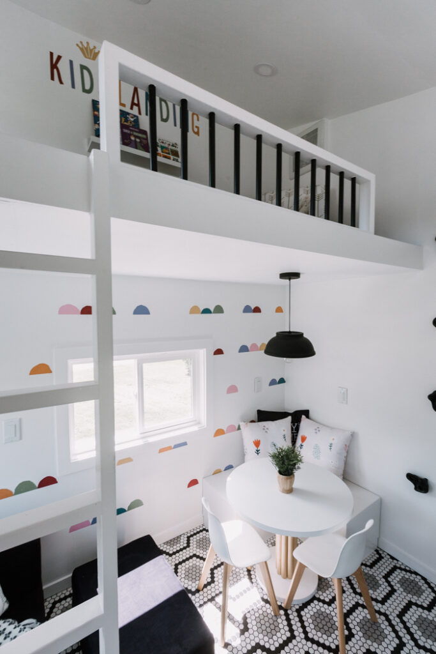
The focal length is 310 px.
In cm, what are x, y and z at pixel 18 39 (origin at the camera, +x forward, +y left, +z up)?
(173, 112, 162)

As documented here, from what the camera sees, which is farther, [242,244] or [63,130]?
[63,130]

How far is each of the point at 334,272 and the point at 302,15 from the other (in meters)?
1.42

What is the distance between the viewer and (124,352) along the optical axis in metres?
2.23

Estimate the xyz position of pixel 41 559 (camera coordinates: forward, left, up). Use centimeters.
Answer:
(200, 114, -151)

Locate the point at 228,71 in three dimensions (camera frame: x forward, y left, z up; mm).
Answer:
(2045, -72, 1699)

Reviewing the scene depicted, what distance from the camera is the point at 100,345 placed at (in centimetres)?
78

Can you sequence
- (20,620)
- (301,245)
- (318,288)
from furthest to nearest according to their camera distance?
(318,288) > (20,620) > (301,245)

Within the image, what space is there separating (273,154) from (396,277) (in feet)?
5.35

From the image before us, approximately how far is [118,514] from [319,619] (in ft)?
4.89

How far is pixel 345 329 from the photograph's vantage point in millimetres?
2725

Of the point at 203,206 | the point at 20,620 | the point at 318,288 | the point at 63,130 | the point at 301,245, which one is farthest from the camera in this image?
the point at 318,288

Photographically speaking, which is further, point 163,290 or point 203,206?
point 163,290

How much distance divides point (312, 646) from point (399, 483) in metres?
1.22

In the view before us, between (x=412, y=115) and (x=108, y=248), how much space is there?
2.45 m

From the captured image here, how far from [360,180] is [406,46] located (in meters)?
0.69

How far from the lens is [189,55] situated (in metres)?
1.92

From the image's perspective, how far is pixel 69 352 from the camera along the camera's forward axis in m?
1.99

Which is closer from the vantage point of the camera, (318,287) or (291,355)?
(291,355)

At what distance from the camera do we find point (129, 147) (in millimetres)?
1977

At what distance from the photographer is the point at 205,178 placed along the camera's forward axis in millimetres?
2566

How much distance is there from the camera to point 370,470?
2533mm

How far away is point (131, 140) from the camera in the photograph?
6.59 ft
